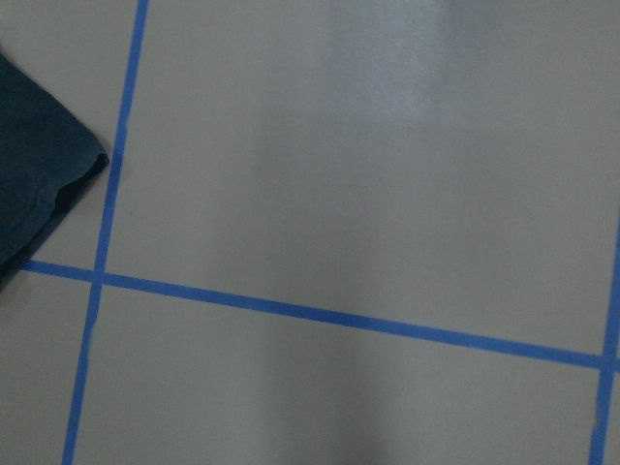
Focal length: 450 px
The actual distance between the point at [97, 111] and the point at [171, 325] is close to 19 centimetres.
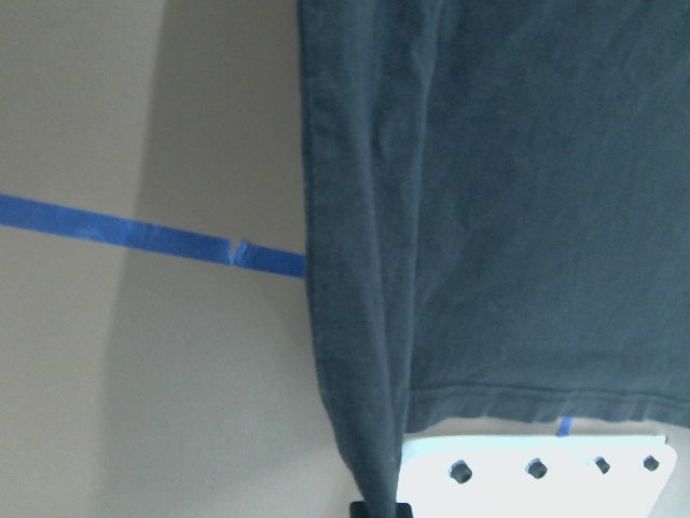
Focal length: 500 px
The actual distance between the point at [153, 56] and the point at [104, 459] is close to 15 centimetres.
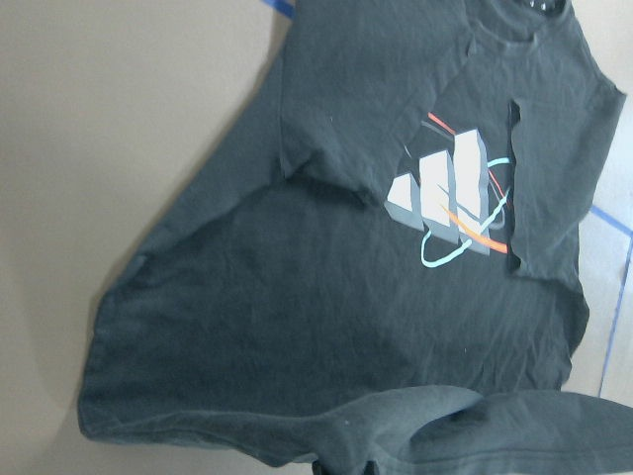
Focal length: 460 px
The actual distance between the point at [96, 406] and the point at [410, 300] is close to 27 centimetres.
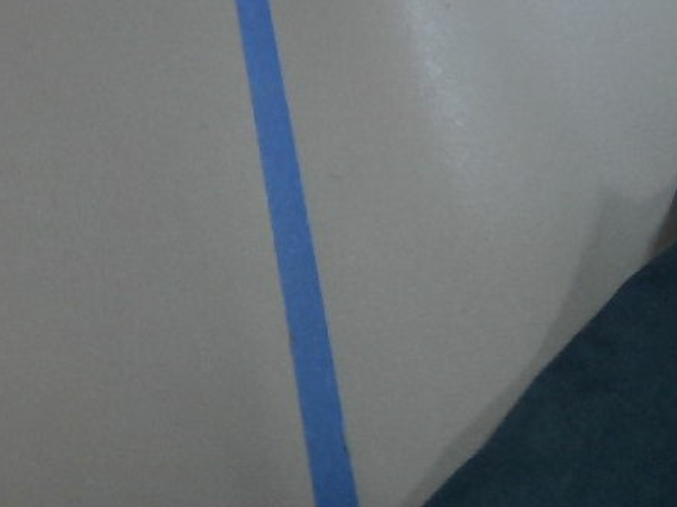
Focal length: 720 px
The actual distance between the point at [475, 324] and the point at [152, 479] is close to 9 centimetres.
